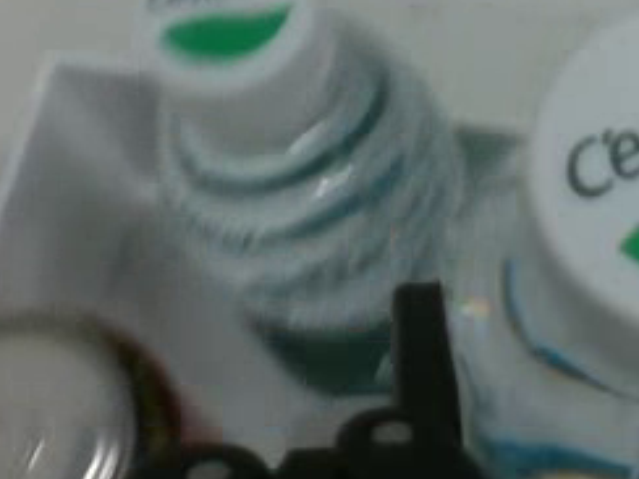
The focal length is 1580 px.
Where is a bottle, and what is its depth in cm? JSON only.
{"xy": [305, 150], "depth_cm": 28.1}
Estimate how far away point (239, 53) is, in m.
0.261
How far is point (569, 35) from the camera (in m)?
0.471
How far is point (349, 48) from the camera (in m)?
0.289
